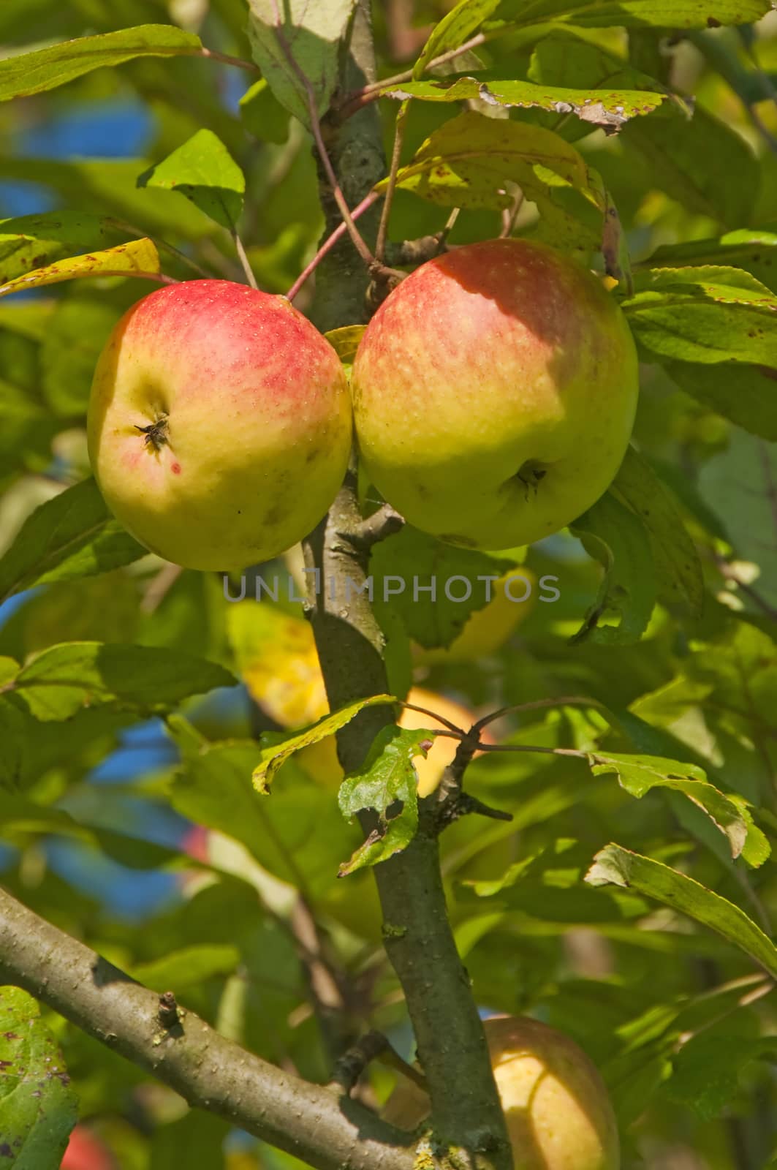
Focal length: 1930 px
> Could you estimate how far the point at column 181, row 463 is from the camera? Tell me briefly.
About 428 millimeters from the camera.
> Camera distance of the point at column 285, row 654? Tell me briefly.
Roughly 654 millimeters from the viewpoint.
> Which is the more faraway one, the dark shadowed leaf at column 114, row 678 or the apple at column 495, row 393? Answer in a sentence.
The dark shadowed leaf lies farther out.
> Camera-to-green leaf at column 536, row 96 range? Answer in a sentence.
The camera is 418 millimeters from the green leaf at column 536, row 96.
> Depth to the point at column 461, row 187, please. Answer in a sentence.
The camera is 473 millimeters from the point at column 461, row 187.
> Please determine how far apart the green leaf at column 536, row 96 and the dark shadowed leaf at column 114, row 678 are. Tell me briefly.
Approximately 202 millimeters.
